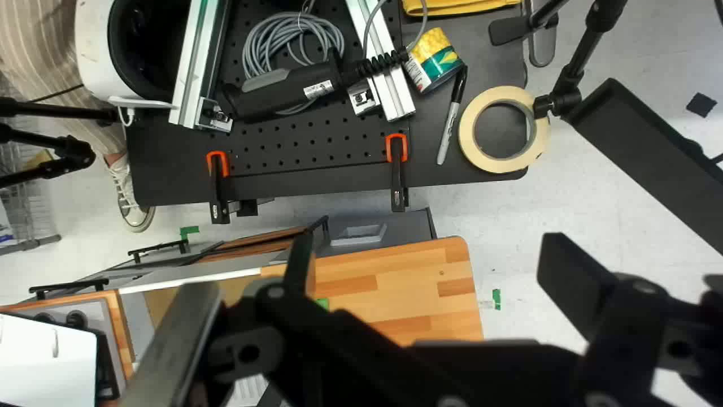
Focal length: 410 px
the tape roll measured width:
108 mm
camera range to the tape roll:
537 mm
depth of the black perforated table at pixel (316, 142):
585 mm
